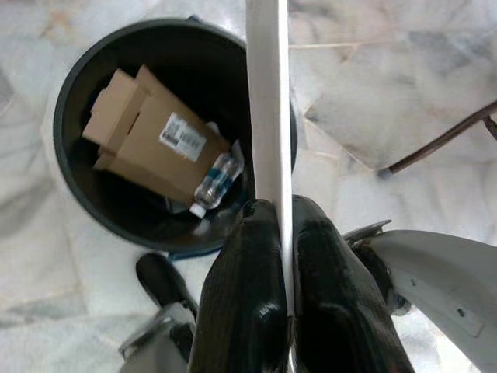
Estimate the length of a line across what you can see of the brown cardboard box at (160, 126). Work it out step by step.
Actual size ~ 15.2 cm
Edge pixels: (125, 178), (179, 99)
Size in pixels = sqrt((179 - 125)**2 + (178 - 99)**2) = 96 px
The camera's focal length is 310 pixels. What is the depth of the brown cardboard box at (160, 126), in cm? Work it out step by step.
Distance from the camera = focal length * actual size / size in pixels = 310 * 15.2 / 96 = 49.1 cm
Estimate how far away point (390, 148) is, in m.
0.789
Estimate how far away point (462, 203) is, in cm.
85.0
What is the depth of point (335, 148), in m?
0.742
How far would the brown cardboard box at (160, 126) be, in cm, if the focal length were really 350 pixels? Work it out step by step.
Distance from the camera = focal length * actual size / size in pixels = 350 * 15.2 / 96 = 55.4 cm
